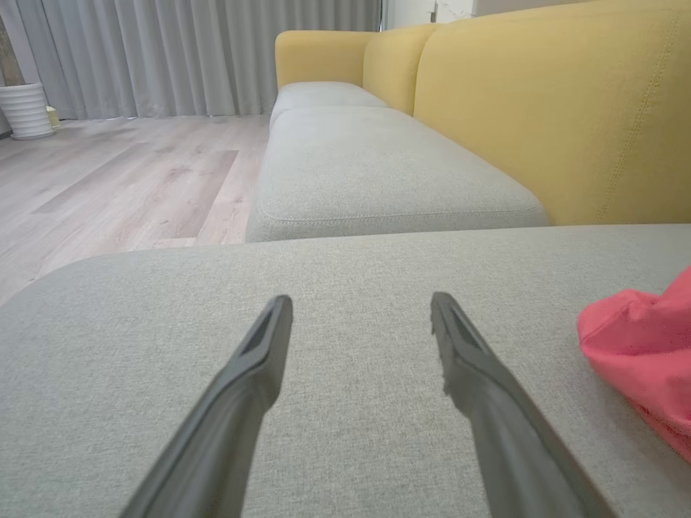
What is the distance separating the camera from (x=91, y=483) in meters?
0.183

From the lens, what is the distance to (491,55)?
2.974 ft

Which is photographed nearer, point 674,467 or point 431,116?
point 674,467

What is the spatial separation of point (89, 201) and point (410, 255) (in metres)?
1.682

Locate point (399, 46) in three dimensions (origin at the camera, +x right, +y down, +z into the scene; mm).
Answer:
(253, -1000, 1668)

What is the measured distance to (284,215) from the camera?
0.593 metres

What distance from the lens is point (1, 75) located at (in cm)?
254.3

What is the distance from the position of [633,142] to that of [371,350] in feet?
1.922

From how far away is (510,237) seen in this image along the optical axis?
43.5 cm

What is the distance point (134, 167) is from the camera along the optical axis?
6.459ft

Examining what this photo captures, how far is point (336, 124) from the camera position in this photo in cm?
107.3

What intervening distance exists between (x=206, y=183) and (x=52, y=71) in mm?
2688

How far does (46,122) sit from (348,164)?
10.325 feet

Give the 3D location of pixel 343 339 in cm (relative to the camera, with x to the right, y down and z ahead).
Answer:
(-0.1, 6.2, 26.9)

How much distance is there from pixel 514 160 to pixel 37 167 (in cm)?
248.4

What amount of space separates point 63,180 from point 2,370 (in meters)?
1.995

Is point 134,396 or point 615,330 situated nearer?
point 615,330

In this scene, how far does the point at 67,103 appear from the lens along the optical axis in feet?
10.735

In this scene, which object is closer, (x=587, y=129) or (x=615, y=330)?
(x=615, y=330)

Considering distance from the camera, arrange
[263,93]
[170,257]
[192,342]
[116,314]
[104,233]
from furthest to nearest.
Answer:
1. [263,93]
2. [104,233]
3. [170,257]
4. [116,314]
5. [192,342]

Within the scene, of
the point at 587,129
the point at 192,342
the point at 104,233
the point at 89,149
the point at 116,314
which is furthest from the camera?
the point at 89,149

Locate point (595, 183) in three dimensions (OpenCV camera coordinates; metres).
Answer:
(0.443, -0.135, 0.601)

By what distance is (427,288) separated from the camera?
32.1 cm
